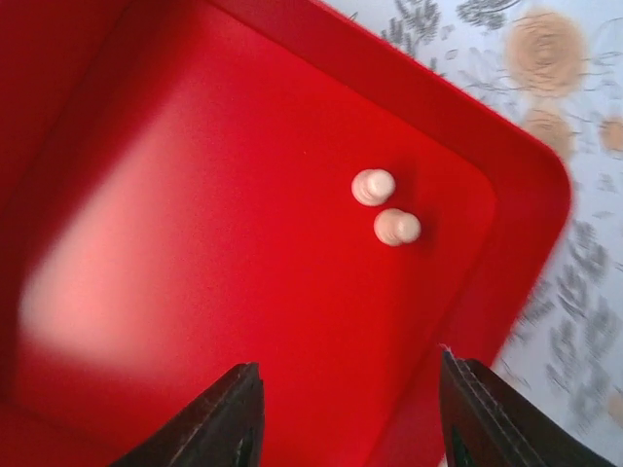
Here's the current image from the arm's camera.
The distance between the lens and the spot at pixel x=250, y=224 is 182 mm.
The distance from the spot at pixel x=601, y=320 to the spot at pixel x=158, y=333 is 207 mm.
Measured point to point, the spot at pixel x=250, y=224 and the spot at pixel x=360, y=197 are 48 mm apart.
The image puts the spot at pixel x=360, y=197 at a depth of 177 mm.
